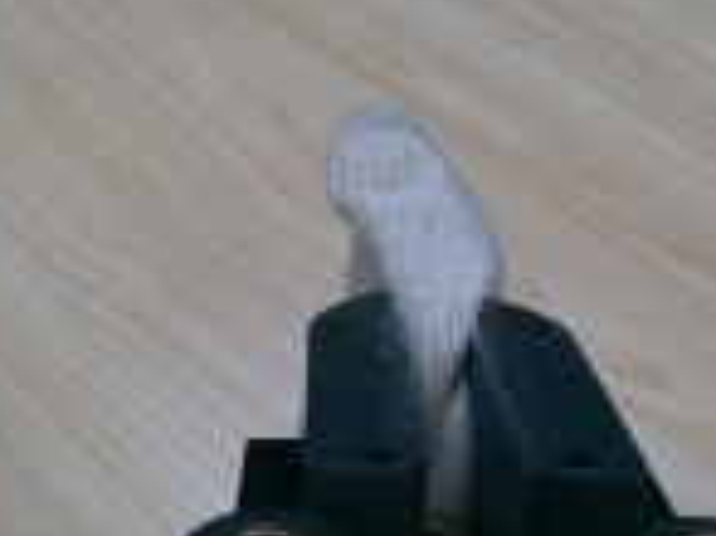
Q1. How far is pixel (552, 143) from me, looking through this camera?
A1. 41.4 centimetres

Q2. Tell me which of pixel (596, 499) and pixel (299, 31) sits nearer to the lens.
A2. pixel (596, 499)

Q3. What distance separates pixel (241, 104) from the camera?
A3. 42.2 centimetres

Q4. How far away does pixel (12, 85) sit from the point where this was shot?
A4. 42.4 centimetres

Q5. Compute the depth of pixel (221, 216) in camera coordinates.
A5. 37.5 centimetres

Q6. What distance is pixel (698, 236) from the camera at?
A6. 38.0 centimetres

